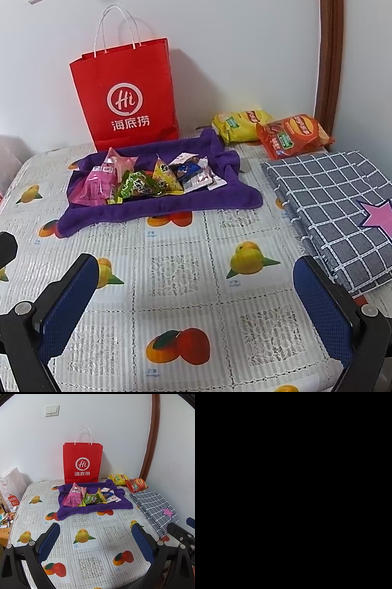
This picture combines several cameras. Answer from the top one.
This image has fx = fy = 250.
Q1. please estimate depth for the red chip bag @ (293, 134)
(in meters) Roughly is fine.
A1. 0.56 meters.

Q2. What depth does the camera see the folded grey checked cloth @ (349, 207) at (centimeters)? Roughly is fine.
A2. 40 centimeters.

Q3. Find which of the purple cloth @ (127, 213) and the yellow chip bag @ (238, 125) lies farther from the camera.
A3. The yellow chip bag.

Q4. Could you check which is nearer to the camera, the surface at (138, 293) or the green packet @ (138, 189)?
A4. The surface at (138, 293).

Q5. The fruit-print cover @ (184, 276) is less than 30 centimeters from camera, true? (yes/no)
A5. No.

